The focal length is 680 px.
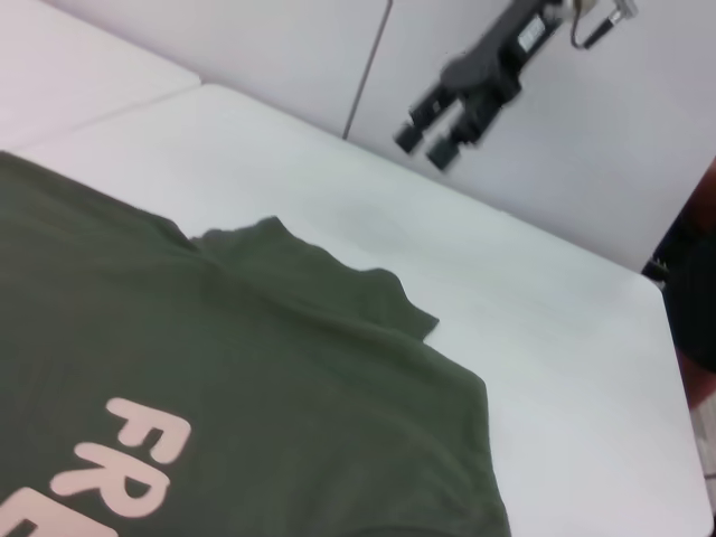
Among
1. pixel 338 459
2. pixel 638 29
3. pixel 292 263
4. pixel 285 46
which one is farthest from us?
pixel 285 46

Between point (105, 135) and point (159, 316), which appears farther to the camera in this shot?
point (105, 135)

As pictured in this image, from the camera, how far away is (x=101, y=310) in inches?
16.79

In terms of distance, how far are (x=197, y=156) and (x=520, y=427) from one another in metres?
0.390

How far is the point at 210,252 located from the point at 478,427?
232 mm

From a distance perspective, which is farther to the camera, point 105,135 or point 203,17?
point 203,17

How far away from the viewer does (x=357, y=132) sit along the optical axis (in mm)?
825

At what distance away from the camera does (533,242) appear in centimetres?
75.5

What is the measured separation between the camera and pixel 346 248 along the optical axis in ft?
1.973

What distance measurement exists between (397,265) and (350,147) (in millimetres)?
256

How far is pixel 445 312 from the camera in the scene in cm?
56.9

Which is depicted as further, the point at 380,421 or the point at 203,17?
the point at 203,17

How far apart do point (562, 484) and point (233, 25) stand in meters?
0.638

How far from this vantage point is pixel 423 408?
17.68 inches

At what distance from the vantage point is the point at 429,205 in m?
0.747

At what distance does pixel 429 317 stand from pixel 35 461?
311 millimetres

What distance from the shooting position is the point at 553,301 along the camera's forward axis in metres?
0.650

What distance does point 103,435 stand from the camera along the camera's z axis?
34.9 centimetres

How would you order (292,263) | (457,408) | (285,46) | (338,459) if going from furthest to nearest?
(285,46), (292,263), (457,408), (338,459)

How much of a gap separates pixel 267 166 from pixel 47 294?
0.312 meters

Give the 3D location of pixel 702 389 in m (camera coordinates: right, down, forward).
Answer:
(0.576, 0.192, 1.128)

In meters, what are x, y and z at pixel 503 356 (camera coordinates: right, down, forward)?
(0.122, 0.066, 0.541)

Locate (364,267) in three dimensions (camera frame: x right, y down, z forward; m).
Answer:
(0.012, -0.004, 0.583)
